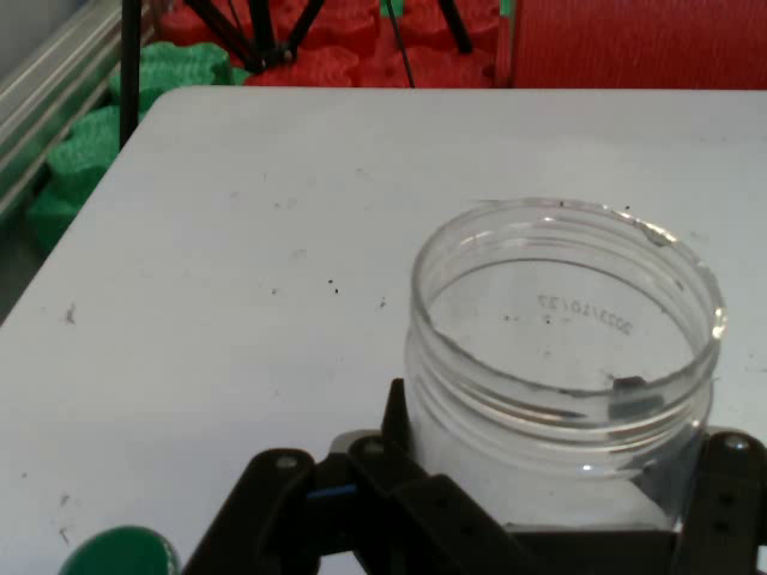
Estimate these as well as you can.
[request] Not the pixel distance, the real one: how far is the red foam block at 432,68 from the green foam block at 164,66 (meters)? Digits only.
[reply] 0.30
